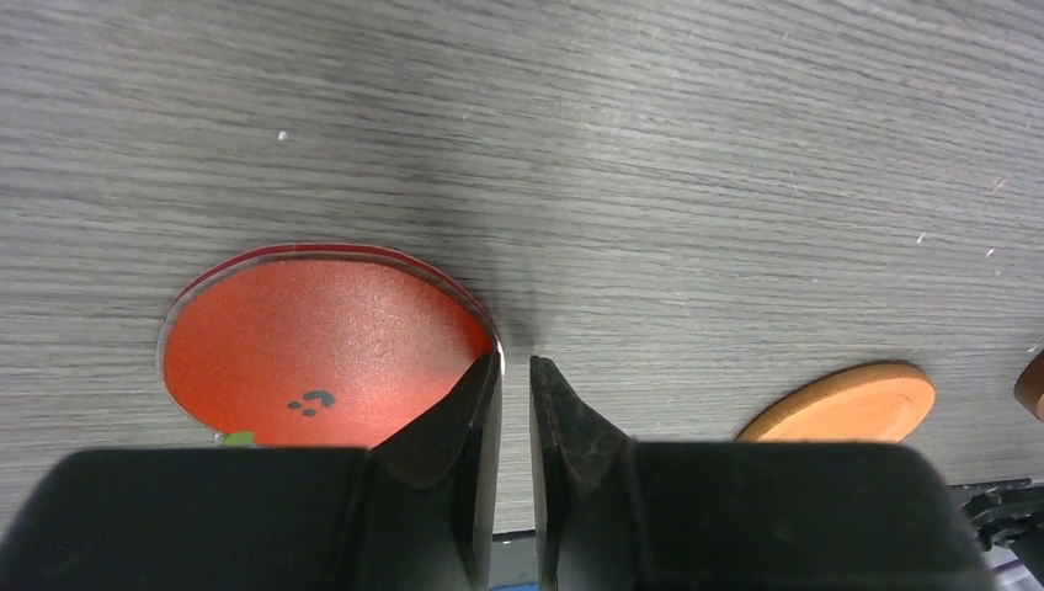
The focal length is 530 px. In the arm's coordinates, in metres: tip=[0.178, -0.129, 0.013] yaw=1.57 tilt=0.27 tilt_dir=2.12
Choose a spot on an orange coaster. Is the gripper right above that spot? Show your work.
Orange coaster: pixel (320, 344)
Where the gripper would land: (507, 352)
Error right in the picture ~ -0.047 m
Error up in the picture ~ 0.016 m
Picture right, in the arm's axes = (cos(yaw), sin(yaw)) = (cos(1.57), sin(1.57)) = (0.001, 1.000)
Picture up, in the arm's axes = (-sin(yaw), cos(yaw)) = (-1.000, 0.001)
Move = error right * picture right + error up * picture up = -0.047 * (0.001, 1.000) + 0.016 * (-1.000, 0.001) = (-0.016, -0.047) m
Target = tip + move = (0.178, -0.129) + (-0.016, -0.047) = (0.162, -0.176) m
Distance to move = sqrt((-0.016)**2 + (-0.047)**2) = 0.050 m
Lined up (within 0.02 m)? 0.050 >= 0.02, so no
